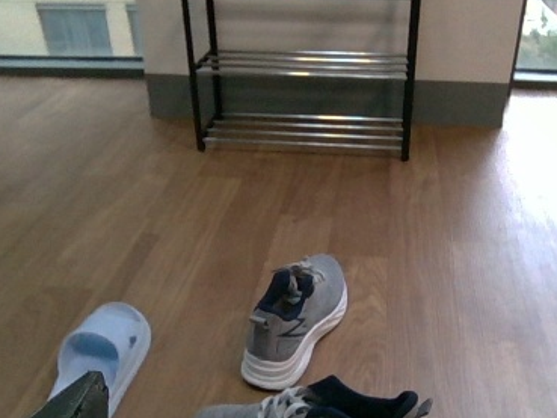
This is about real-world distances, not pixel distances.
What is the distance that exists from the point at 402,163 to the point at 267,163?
0.995ft

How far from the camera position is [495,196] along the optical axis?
3.944 ft

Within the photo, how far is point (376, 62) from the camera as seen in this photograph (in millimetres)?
1499

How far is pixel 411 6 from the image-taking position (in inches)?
52.23

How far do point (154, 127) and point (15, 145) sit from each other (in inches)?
13.44

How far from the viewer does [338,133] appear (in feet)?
5.08

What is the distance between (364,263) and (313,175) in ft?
1.17

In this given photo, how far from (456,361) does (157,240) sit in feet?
1.88

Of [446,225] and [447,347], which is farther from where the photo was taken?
[446,225]

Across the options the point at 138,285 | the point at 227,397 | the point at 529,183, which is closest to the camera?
the point at 227,397

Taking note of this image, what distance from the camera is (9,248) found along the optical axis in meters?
1.10

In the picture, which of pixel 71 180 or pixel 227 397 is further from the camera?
pixel 71 180

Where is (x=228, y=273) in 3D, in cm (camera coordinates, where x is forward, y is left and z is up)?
(99.7, 8.2, -10.8)

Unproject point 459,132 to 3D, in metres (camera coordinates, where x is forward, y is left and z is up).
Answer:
(1.520, -0.459, 0.194)

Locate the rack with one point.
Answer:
[301,64]

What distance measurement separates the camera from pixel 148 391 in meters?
0.77

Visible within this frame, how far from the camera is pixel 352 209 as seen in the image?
3.865 ft

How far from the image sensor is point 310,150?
1448mm
